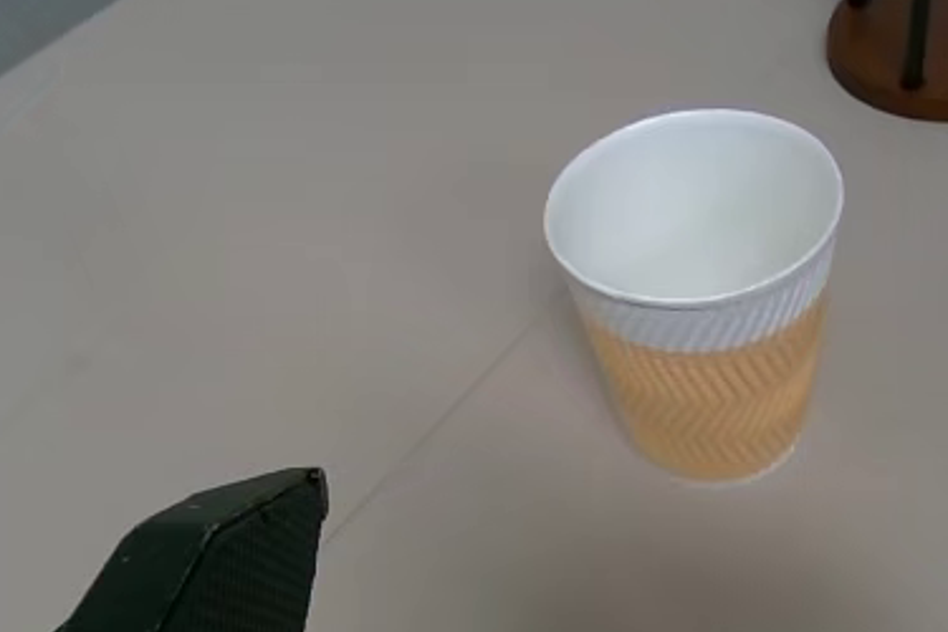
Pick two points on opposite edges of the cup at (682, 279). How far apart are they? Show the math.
Actual size ≈ 9.7 cm
Edge pixels: (655, 460), (708, 110)
Size in pixels = √((708 − 655)² + (460 − 110)²) = 354 px
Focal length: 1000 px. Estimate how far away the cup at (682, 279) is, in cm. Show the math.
Depth = focal length × actual size ÷ size in pixels = 1000 × 9.7 ÷ 354 = 27.4 cm
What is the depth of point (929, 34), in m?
0.398
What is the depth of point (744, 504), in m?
0.291
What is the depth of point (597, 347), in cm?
26.1
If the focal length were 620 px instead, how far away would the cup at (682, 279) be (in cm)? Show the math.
Depth = focal length × actual size ÷ size in pixels = 620 × 9.7 ÷ 354 = 17.0 cm
